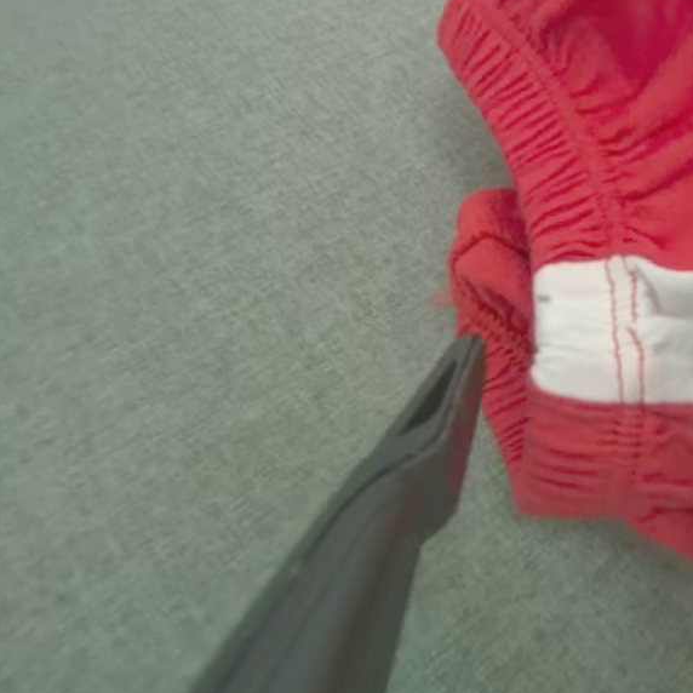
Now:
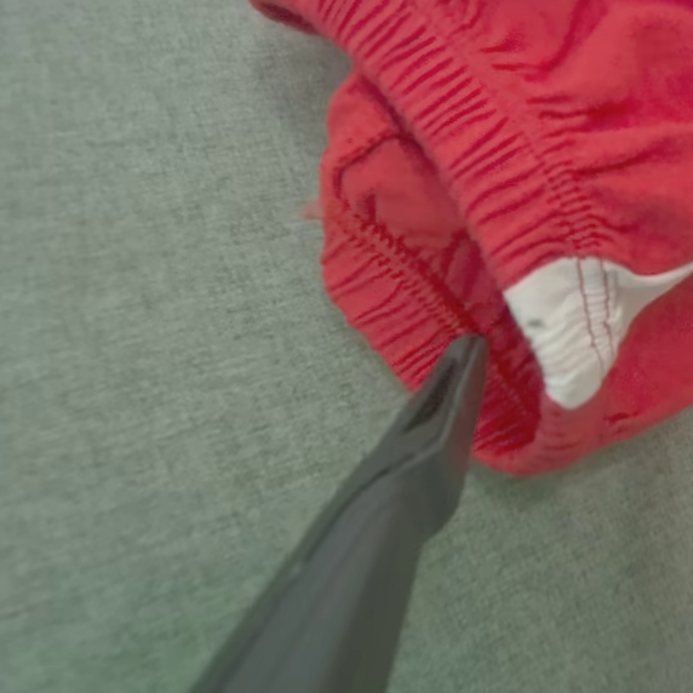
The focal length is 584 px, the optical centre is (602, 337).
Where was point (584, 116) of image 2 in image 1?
moved
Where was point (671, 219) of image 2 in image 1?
moved
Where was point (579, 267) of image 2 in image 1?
moved
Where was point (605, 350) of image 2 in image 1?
moved
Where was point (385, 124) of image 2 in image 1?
moved
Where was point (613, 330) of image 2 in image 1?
moved
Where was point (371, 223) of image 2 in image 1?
moved
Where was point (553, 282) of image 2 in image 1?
moved
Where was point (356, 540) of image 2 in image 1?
on the gripper
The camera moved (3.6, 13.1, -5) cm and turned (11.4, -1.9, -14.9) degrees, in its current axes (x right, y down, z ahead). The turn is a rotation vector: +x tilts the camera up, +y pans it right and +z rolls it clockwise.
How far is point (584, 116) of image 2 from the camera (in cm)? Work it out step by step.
Same point in image 1: it moved, so can't triangulate
Depth by eye: about 10.4 cm
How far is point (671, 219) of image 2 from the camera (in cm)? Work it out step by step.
Same point in image 1: it moved, so can't triangulate
Depth by eye: about 10.4 cm
